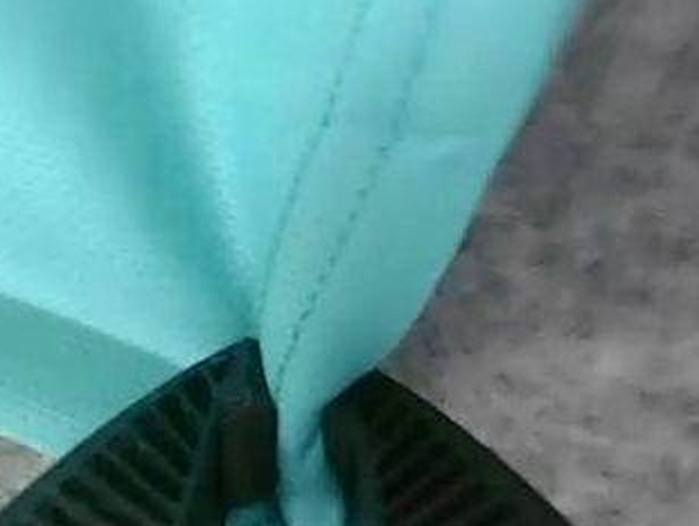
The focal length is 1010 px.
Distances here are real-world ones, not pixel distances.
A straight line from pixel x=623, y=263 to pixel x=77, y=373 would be 7 centimeters long.
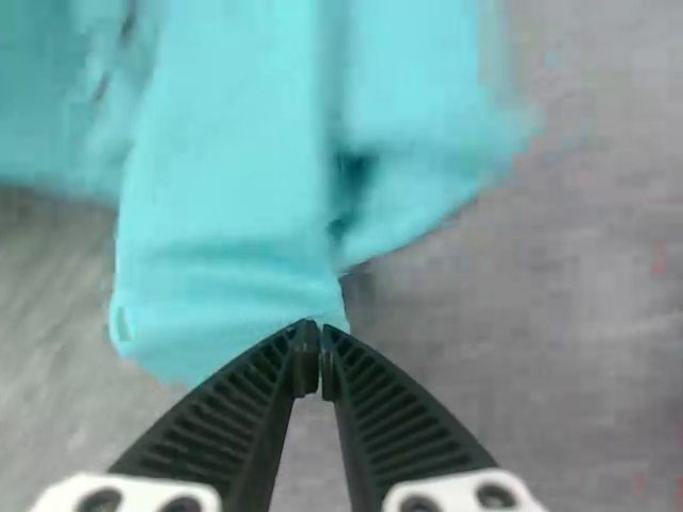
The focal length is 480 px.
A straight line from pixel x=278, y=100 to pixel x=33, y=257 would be 9 centimeters long.
